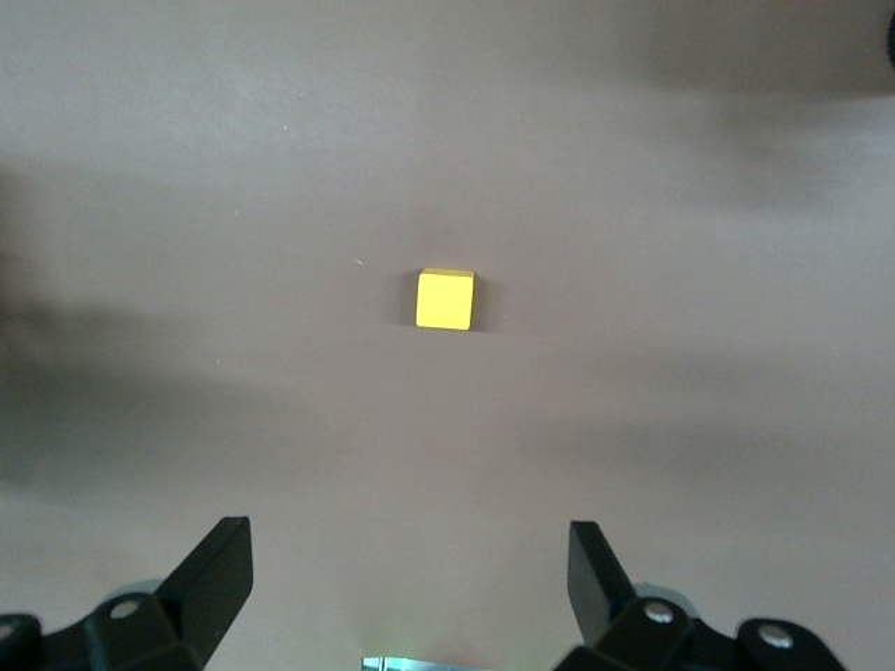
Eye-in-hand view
* **required jaw opening for the yellow block (cm):** 5.0
